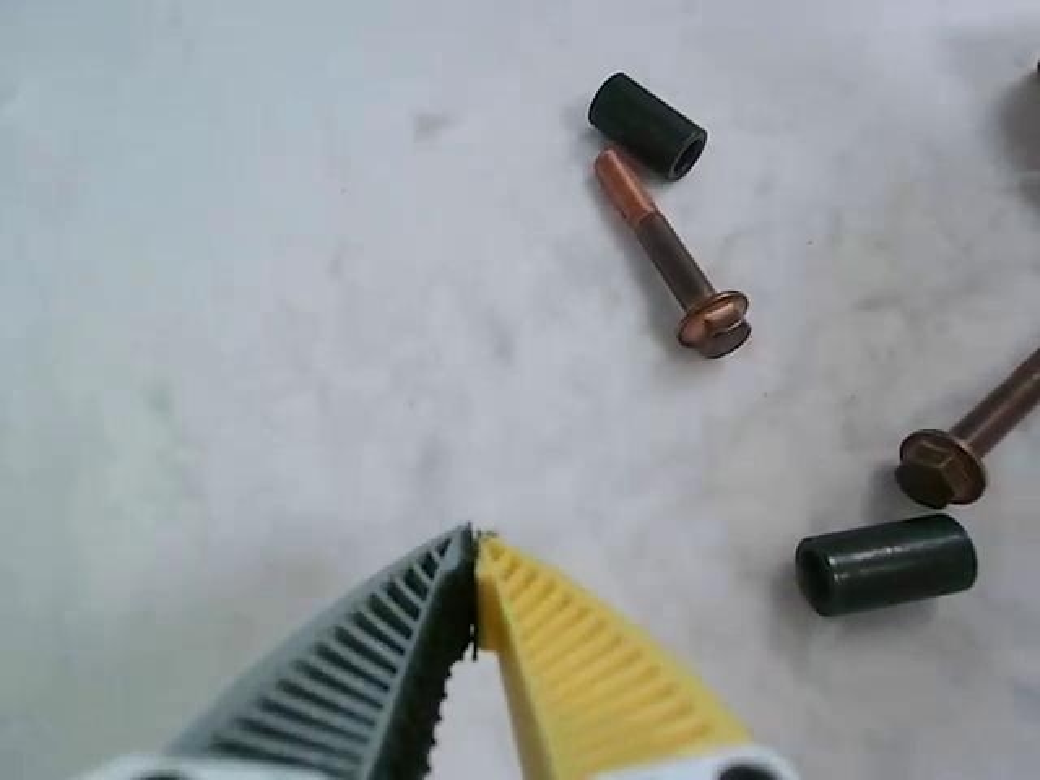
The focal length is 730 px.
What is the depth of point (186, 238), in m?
0.237
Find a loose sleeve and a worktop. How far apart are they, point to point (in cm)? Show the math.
Loose sleeve: pixel (649, 124), depth ≈ 23.9 cm
Worktop: pixel (246, 244), depth ≈ 23.5 cm
Gap in the image plane ≈ 13.6 cm
Depth gap = 23.9 - 23.5 = 0.4 cm
Distance = √(gap in the image plane² + depth gap²) = √(13.6² + 0.4²) = 13.6 cm
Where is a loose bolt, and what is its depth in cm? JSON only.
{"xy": [670, 251], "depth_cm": 22.1}
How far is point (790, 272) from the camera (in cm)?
23.0
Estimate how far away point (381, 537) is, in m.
0.196
